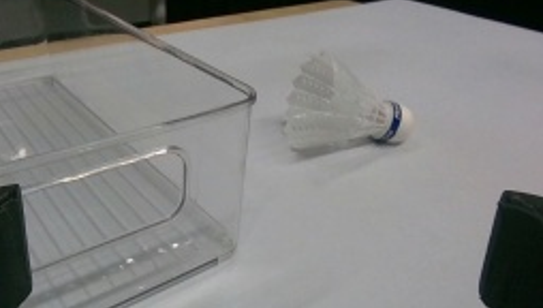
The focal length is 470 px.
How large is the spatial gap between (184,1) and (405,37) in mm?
1513

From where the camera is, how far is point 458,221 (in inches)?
10.17

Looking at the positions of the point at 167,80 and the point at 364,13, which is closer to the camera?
the point at 167,80

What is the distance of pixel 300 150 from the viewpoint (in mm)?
302

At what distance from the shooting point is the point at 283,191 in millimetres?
263

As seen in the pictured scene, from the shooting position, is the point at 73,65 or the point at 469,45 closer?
the point at 73,65

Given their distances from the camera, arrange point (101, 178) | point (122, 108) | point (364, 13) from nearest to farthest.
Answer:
point (101, 178) < point (122, 108) < point (364, 13)

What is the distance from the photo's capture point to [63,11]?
0.998ft

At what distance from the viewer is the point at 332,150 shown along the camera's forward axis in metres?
0.310

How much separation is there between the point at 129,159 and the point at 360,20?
1.640 feet

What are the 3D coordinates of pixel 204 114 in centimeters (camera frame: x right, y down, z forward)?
(-2.3, -1.3, 15.7)

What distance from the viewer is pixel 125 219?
223 mm

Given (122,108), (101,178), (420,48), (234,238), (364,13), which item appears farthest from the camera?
(364,13)

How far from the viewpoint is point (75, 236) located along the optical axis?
20.7cm

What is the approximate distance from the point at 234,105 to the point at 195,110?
0.051m

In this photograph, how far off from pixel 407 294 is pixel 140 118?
16.3 centimetres

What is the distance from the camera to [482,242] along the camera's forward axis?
245mm

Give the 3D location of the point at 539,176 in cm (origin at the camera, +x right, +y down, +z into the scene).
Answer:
(16.6, 1.5, 31.2)

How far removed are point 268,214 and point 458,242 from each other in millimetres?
96

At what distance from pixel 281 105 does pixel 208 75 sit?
0.553 feet

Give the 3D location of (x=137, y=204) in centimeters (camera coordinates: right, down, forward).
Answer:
(-7.0, 2.6, 23.4)

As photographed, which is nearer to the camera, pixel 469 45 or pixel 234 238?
pixel 234 238

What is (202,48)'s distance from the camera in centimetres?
45.4
